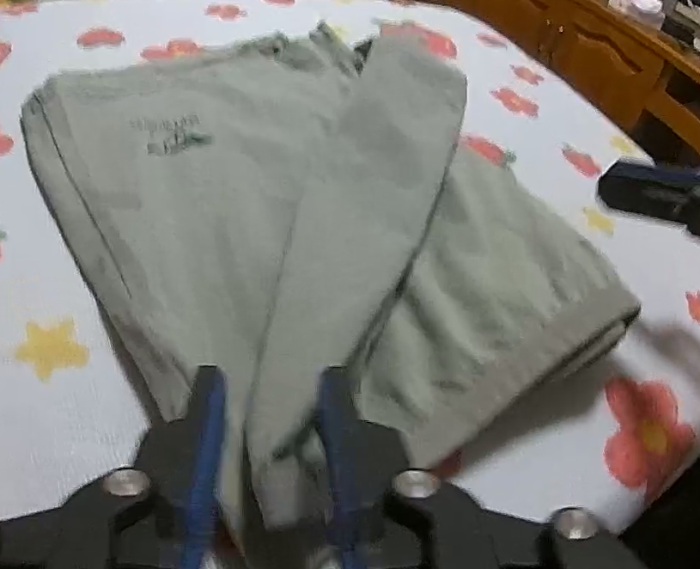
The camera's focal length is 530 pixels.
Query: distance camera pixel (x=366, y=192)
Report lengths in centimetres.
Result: 21.1 centimetres.
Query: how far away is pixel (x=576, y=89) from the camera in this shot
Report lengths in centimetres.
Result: 137.5 centimetres.
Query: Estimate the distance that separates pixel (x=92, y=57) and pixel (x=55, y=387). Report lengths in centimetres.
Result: 23.3 centimetres.
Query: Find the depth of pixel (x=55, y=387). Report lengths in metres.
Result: 0.142 metres.
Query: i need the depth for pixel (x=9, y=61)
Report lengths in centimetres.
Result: 25.8 centimetres.
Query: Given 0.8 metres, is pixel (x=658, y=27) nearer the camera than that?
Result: No.
